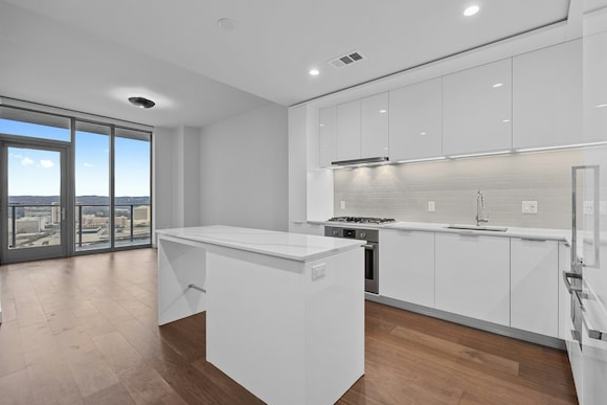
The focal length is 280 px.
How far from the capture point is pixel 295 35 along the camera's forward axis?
243 centimetres

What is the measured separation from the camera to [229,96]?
190 inches

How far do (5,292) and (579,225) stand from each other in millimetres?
6076

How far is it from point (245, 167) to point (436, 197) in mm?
3754

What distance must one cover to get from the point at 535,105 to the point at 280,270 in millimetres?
2616

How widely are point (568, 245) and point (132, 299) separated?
4.30 metres

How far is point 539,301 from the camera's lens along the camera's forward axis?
223cm

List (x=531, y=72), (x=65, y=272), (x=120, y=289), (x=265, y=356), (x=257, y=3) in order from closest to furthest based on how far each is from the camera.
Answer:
(x=265, y=356) → (x=257, y=3) → (x=531, y=72) → (x=120, y=289) → (x=65, y=272)

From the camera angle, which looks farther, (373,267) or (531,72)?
(373,267)

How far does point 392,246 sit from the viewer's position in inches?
121

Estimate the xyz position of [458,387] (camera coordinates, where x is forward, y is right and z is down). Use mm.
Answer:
(1794, 993, 1181)

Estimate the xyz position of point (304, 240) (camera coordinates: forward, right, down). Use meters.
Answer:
(2.00, 0.01, 0.26)

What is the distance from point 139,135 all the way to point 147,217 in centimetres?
197

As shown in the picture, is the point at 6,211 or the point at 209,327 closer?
the point at 209,327

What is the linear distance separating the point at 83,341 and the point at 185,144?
5.17 meters

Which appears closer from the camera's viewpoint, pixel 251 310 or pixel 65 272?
pixel 251 310

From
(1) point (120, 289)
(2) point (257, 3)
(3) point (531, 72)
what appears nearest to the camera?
(2) point (257, 3)

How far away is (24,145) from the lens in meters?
5.36

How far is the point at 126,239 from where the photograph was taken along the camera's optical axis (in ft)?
22.1

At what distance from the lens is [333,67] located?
118 inches

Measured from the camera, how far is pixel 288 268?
5.05 ft

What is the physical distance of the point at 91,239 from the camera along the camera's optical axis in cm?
627

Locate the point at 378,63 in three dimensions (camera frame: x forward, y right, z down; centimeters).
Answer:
(286, 77, -142)
